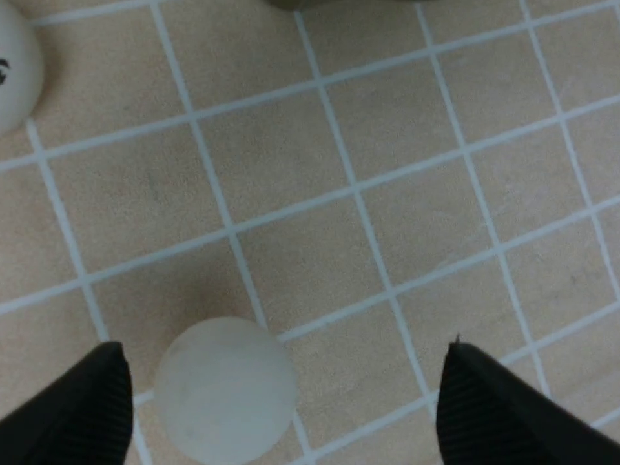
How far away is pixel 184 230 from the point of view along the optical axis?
185mm

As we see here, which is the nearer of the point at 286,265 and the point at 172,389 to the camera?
the point at 172,389

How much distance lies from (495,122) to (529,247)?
50 mm

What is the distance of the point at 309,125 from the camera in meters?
0.205

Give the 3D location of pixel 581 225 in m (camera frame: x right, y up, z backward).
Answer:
(0.109, 0.003, -0.243)

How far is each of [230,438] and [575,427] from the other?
0.092 metres

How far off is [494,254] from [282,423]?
111 mm

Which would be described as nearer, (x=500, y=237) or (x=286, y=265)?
(x=286, y=265)

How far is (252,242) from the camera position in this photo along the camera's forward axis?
0.193 metres

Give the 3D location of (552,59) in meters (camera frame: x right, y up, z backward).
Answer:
(0.099, 0.071, -0.247)

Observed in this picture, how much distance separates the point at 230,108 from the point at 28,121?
6.3cm

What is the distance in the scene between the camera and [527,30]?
244 mm

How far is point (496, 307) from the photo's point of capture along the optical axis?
22.4 centimetres

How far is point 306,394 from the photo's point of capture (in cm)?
19.4

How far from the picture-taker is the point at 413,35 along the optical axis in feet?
0.737

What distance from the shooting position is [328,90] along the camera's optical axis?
0.210 meters

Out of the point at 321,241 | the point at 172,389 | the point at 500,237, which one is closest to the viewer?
the point at 172,389

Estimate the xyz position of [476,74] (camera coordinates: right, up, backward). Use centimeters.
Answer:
(6.5, 6.1, -23.3)

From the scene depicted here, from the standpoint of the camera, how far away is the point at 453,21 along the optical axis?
0.760 feet

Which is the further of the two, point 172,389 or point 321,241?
point 321,241

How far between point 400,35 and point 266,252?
0.098 m

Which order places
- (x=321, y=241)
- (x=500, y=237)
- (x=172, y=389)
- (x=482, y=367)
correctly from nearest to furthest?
(x=482, y=367), (x=172, y=389), (x=321, y=241), (x=500, y=237)
